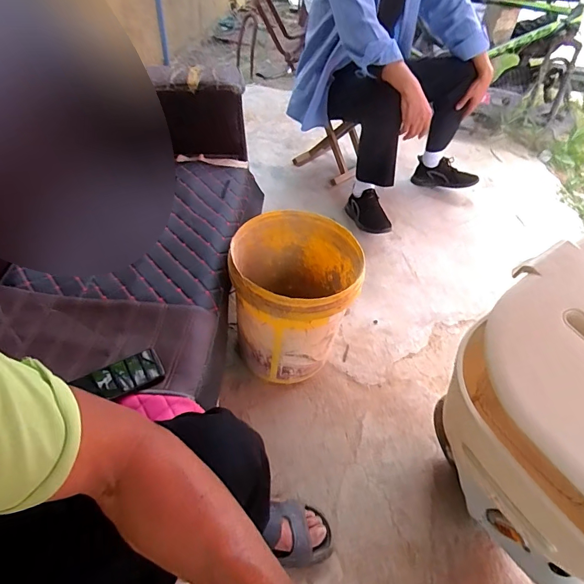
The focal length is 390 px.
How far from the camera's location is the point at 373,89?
4.033 feet

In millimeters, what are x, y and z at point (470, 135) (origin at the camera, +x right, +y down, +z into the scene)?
(1009, -882, 2183)

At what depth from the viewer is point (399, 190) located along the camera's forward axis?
1741 millimetres

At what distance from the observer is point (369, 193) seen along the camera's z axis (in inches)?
57.86

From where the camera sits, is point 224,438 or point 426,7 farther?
point 426,7

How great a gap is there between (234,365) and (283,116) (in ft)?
4.851

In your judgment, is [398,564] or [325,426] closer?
[398,564]

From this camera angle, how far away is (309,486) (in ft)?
2.871

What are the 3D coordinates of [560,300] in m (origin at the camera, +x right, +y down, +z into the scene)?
(0.241, 0.008, 0.347)

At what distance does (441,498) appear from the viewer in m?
0.871

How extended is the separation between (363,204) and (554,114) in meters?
1.395

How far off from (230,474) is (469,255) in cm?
124.0

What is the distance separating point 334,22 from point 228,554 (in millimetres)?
1509

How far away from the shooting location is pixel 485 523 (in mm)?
693

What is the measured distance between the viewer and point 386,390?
106.2cm

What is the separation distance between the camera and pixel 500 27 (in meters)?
2.011

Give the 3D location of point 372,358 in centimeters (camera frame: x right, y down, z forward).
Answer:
(23.5, 19.5, 113.3)

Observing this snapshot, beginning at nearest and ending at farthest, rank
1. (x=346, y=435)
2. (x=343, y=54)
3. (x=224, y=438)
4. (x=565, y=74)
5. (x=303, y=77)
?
(x=224, y=438), (x=346, y=435), (x=343, y=54), (x=303, y=77), (x=565, y=74)

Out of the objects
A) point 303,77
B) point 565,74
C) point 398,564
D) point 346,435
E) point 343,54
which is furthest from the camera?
point 565,74

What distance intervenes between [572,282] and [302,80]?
4.495 ft

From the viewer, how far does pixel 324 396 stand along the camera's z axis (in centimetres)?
103.7

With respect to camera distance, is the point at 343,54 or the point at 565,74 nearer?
the point at 343,54

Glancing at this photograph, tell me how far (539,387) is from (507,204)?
1.727 meters
